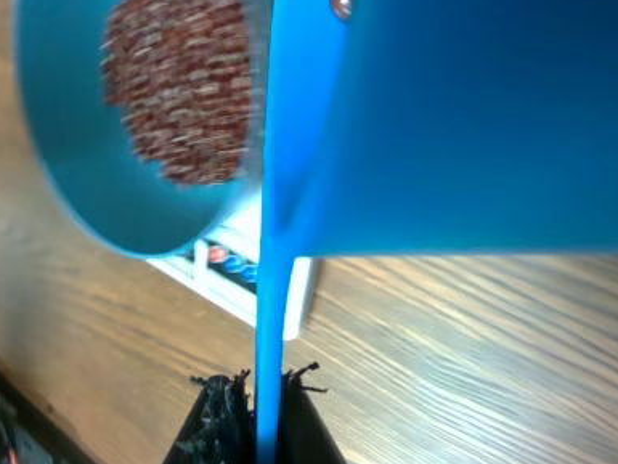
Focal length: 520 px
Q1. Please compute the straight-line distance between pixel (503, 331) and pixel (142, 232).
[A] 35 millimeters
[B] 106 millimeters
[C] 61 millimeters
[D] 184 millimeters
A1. D

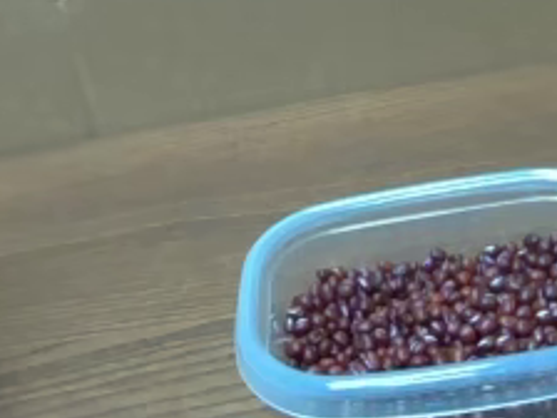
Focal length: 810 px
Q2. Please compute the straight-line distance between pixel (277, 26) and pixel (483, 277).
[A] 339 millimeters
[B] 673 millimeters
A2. A

